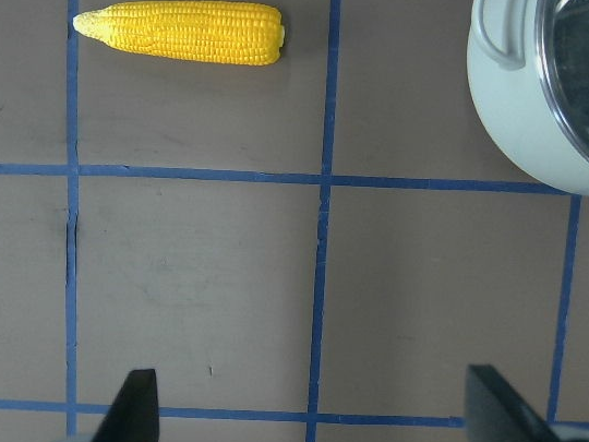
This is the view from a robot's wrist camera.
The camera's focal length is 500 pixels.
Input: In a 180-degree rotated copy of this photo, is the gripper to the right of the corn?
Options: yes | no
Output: no
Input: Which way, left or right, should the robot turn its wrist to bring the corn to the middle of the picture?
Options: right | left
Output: left
